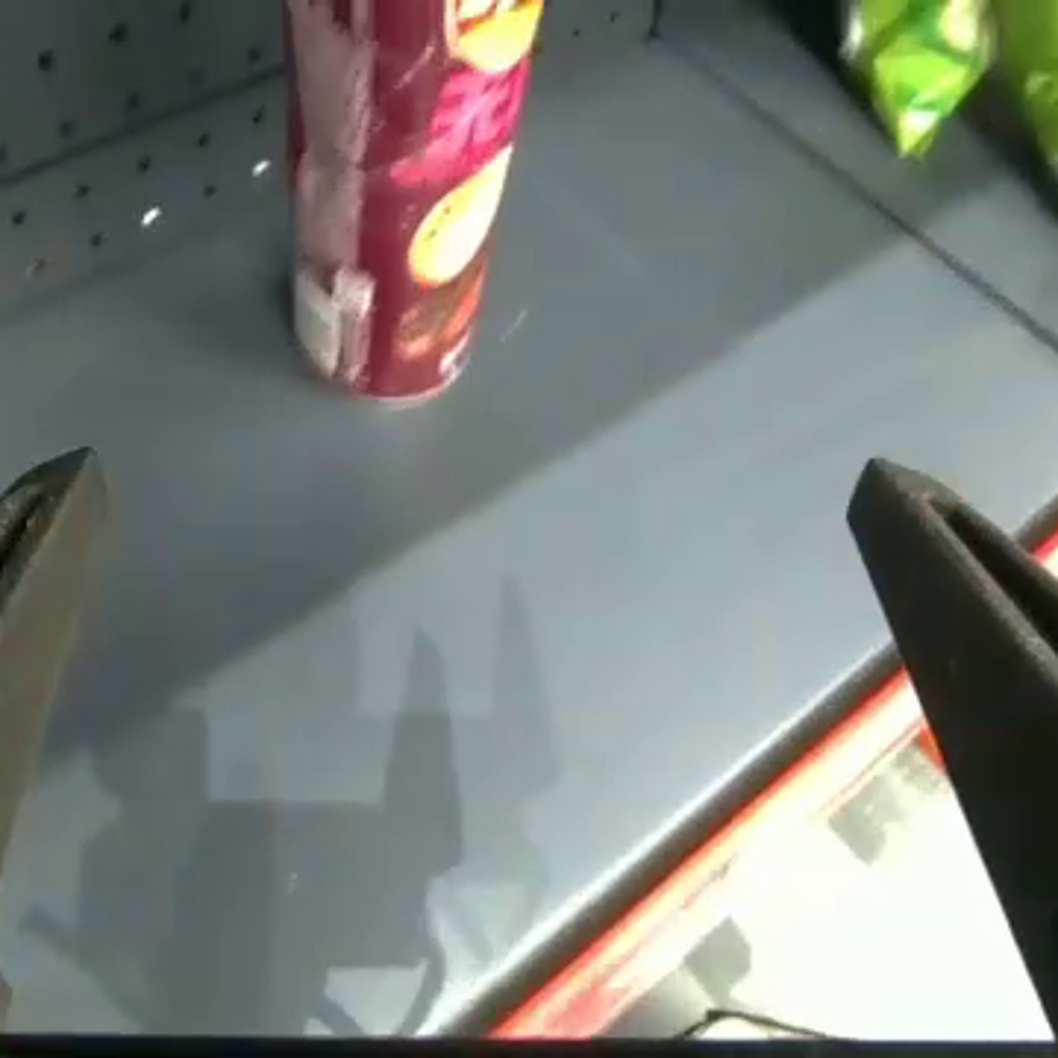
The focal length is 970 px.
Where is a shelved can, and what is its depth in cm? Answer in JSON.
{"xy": [407, 69], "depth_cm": 22.3}
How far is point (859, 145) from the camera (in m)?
0.42
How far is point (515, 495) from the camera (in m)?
0.32
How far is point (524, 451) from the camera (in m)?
0.33
